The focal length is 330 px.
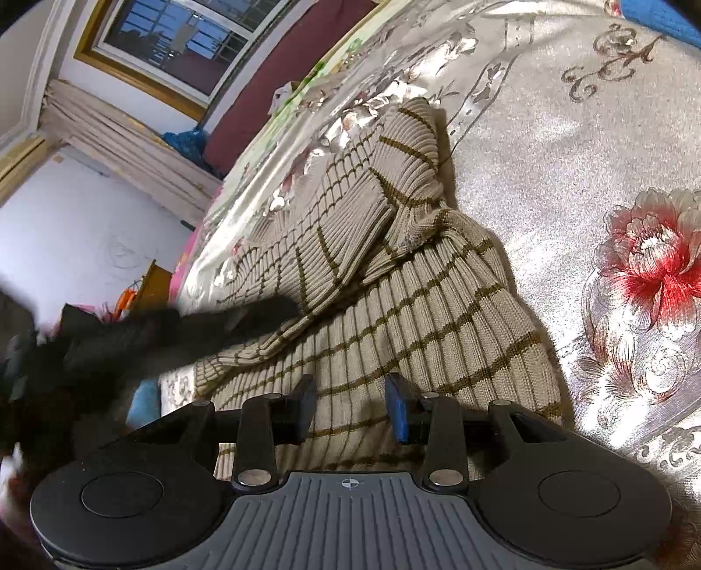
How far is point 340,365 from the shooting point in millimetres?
188

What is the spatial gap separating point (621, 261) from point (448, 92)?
205 mm

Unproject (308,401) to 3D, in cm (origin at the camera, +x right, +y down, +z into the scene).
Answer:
(-1.5, 3.3, 10.5)

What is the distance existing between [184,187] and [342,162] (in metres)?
2.348

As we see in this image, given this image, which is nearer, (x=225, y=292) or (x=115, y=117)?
(x=225, y=292)

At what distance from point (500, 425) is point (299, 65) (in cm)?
214.1

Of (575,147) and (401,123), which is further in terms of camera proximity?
(401,123)

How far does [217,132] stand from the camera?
2.007 meters

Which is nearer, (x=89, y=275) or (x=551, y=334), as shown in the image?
(x=551, y=334)

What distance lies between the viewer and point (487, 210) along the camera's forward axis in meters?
0.150

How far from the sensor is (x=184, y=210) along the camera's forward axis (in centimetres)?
225.9

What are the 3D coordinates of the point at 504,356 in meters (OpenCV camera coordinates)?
(0.056, 0.020, 0.112)

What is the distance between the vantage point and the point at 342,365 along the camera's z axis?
0.185 metres

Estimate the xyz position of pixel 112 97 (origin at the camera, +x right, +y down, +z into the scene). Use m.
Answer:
(-1.876, -1.603, 1.639)

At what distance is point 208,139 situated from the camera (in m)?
2.085

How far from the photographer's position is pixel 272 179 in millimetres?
559

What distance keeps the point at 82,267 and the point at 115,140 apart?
1.031 meters

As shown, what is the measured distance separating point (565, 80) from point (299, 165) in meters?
0.372

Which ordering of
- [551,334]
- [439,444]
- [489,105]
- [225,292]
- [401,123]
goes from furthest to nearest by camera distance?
[225,292] → [401,123] → [489,105] → [551,334] → [439,444]

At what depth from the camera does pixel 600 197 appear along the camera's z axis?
103 millimetres

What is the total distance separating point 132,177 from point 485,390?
9.092 feet

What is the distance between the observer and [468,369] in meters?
0.123

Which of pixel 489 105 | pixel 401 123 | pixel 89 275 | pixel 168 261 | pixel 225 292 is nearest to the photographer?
pixel 489 105
